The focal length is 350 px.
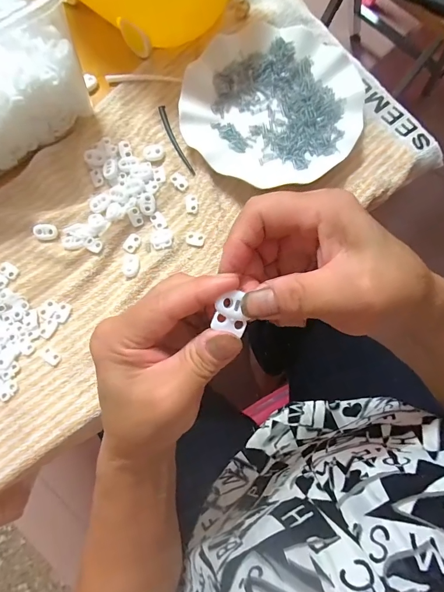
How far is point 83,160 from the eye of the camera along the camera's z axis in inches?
14.52

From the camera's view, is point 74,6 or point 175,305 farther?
point 74,6

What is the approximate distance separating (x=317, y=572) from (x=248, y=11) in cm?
51.9

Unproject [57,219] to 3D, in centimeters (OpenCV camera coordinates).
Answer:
(-16.6, -7.7, 35.3)

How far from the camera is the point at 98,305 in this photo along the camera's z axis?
1.126 ft

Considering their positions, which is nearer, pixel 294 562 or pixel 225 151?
pixel 294 562

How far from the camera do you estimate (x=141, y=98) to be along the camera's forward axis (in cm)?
38.5

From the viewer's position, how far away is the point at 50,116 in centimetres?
33.5

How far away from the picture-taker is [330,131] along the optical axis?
0.362m

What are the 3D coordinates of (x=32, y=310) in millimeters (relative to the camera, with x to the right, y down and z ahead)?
(-183, 14, 339)

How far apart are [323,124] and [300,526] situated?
0.362 m

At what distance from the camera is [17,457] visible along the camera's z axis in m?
0.317

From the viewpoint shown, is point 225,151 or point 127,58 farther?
point 127,58

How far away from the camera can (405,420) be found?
0.292m

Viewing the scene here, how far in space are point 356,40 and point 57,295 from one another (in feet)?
3.681

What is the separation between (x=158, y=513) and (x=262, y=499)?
0.320ft

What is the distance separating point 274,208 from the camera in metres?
0.177

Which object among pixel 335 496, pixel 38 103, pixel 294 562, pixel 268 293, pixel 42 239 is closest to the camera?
pixel 268 293

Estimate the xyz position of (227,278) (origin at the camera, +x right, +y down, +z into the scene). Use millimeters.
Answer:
(3, -9, 179)

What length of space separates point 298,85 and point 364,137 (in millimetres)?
91

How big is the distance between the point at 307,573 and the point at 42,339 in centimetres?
28.4

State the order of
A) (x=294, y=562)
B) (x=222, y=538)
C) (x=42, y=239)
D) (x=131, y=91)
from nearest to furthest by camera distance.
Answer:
1. (x=294, y=562)
2. (x=222, y=538)
3. (x=42, y=239)
4. (x=131, y=91)

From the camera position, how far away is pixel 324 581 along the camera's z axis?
18.9cm
